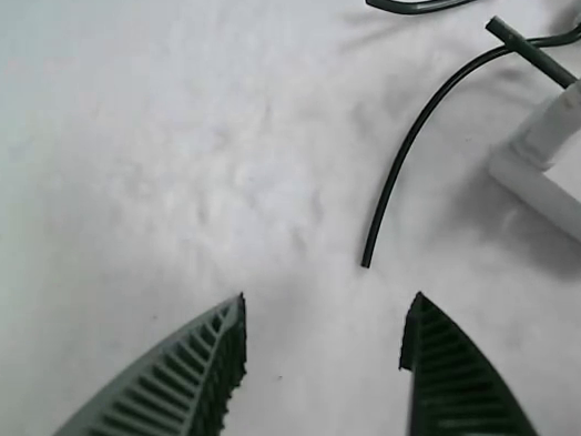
Say which is nearer to the lens: pixel (74, 30) or pixel (498, 142).
That would be pixel (498, 142).
Kindly provide the distance between pixel (289, 180) and pixel (74, 30).
Best guess: 11.6 cm.
From the camera's point of view, is pixel (472, 117) more than 9 cm away?
Yes.
Judging by depth only, is pixel (307, 81) nearer to the viewer than pixel (428, 429)?
No.
Quick check: how far is pixel (498, 142) from pixel (464, 119)?
1.3 cm or so.
How far from the camera would you say pixel (289, 180) is?
17.6 cm from the camera.
Checking: how far is pixel (464, 119) from my camera right now?
The camera is 17.4 cm from pixel (464, 119).
